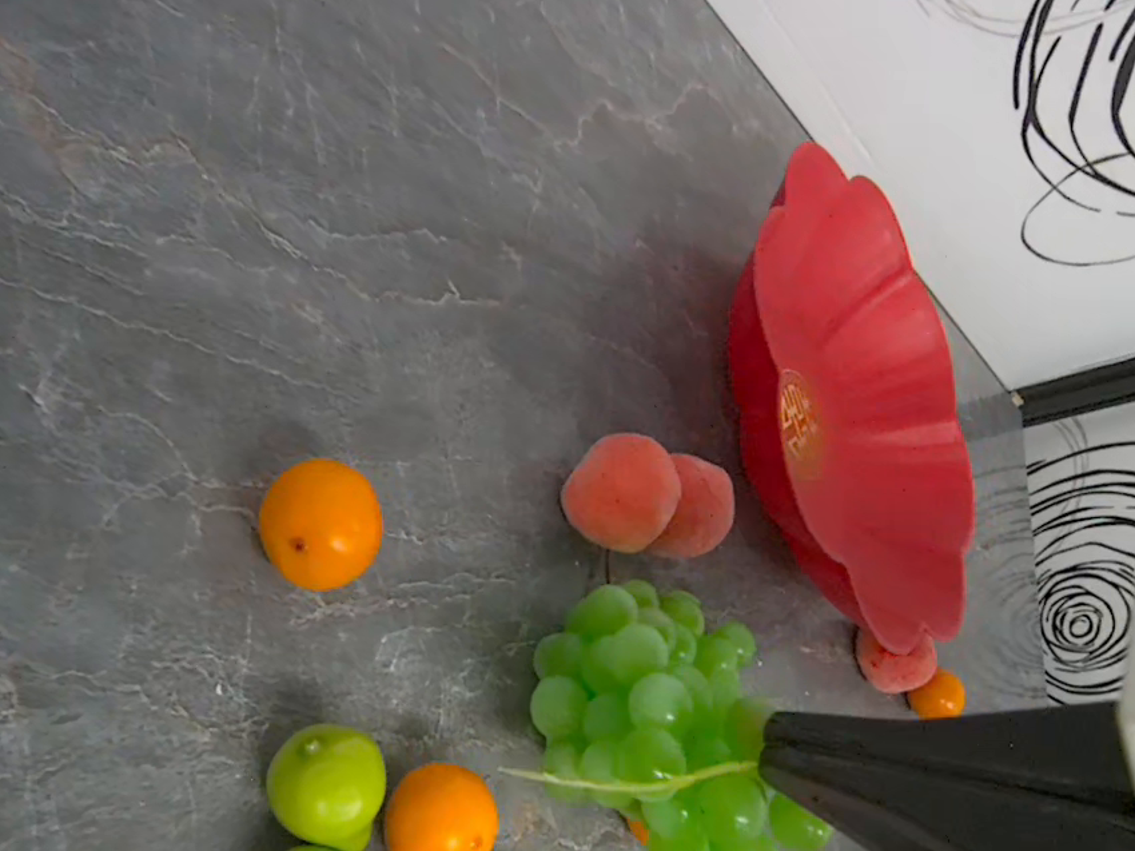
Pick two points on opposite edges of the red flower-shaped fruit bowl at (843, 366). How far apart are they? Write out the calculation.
Real size ~ 23.6 cm
Edges: (799, 149), (890, 649)
Apparent size = sqrt((890 - 799)**2 + (649 - 149)**2) = 508 px
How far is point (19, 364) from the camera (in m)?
0.213
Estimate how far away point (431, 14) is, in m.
0.340
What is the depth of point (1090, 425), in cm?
88.0
